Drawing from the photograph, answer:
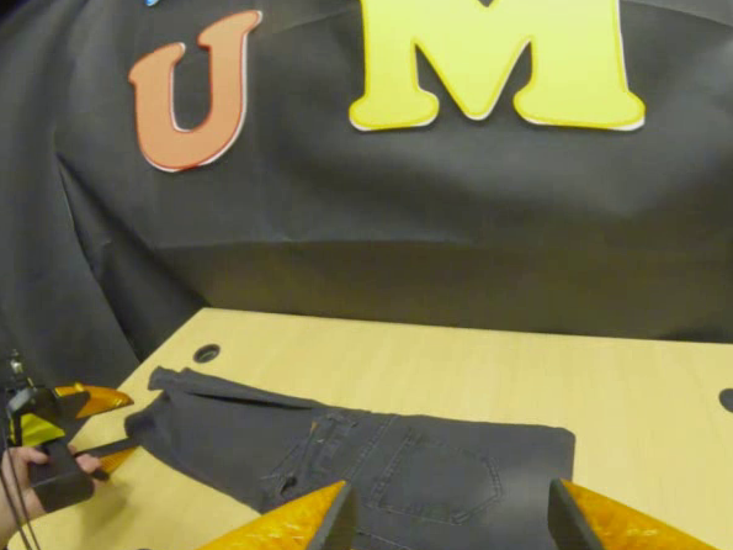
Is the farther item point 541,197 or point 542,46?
point 541,197

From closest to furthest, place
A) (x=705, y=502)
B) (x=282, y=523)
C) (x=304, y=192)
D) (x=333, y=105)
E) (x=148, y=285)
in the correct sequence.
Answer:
(x=282, y=523) < (x=705, y=502) < (x=333, y=105) < (x=304, y=192) < (x=148, y=285)

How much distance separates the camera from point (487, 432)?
0.371 m

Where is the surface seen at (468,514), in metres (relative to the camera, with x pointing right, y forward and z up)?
(0.081, 0.281, -0.241)

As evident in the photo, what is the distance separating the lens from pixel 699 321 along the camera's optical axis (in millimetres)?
419

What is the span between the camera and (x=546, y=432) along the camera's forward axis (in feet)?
1.154

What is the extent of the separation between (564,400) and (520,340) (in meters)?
0.142

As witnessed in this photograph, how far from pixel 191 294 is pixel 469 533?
2.321 ft

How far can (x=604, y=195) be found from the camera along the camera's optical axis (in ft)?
1.241

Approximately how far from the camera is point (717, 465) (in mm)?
248

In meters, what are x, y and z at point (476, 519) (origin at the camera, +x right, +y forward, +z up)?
(0.087, 0.275, -0.243)

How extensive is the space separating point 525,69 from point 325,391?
0.514m

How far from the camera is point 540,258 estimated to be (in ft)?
1.498

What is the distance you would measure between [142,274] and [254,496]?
56.3cm

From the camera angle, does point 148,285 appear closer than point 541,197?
No

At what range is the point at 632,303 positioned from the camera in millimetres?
448

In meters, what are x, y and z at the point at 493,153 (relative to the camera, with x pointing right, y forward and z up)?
(0.133, 0.405, 0.158)

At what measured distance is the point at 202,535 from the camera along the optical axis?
313 mm

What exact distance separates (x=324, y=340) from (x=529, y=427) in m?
0.366

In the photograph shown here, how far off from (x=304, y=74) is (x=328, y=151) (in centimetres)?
12.4

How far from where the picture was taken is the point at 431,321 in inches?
23.67

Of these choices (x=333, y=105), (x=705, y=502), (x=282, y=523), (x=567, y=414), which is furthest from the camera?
(x=333, y=105)

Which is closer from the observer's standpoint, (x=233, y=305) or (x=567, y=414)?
(x=567, y=414)
